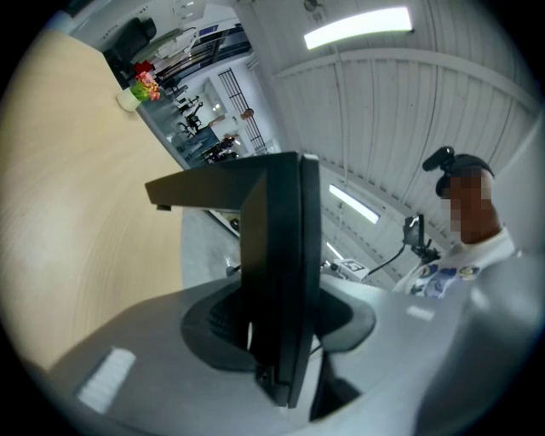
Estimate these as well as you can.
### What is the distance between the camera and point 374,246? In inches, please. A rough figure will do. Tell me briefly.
From where the picture was taken, point 374,246 is about 105 in away.

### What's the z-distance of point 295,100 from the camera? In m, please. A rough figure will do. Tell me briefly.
Seen from the camera, point 295,100 lies at a depth of 2.03 m.

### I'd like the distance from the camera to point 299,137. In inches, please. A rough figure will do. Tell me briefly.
Point 299,137 is at a depth of 110 in.

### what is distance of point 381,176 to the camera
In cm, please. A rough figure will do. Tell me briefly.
The camera sees point 381,176 at a depth of 158 cm.

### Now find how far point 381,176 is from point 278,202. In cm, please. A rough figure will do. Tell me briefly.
Point 278,202 and point 381,176 are 230 cm apart.

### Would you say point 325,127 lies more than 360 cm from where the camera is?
no

